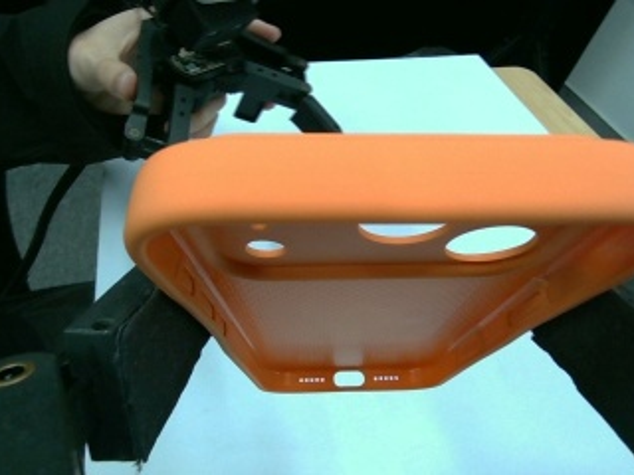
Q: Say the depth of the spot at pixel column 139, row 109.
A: About 245 mm
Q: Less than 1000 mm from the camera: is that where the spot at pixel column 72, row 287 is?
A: Yes
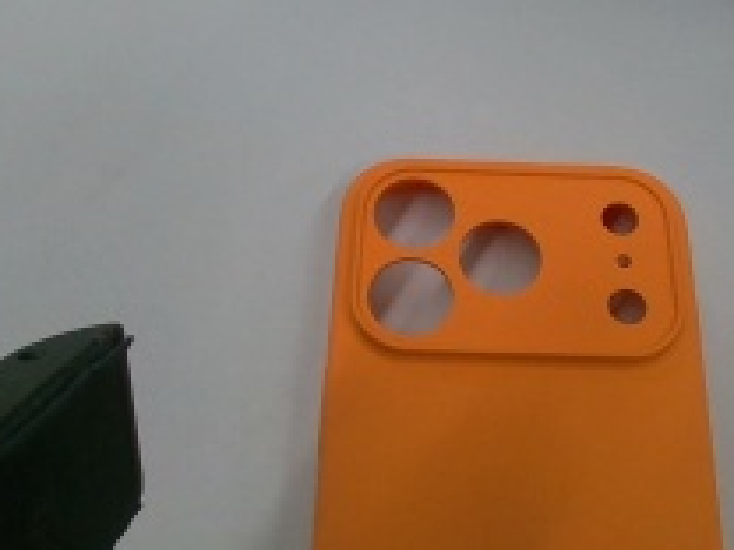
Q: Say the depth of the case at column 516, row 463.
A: About 142 mm
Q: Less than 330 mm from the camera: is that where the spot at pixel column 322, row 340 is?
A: Yes
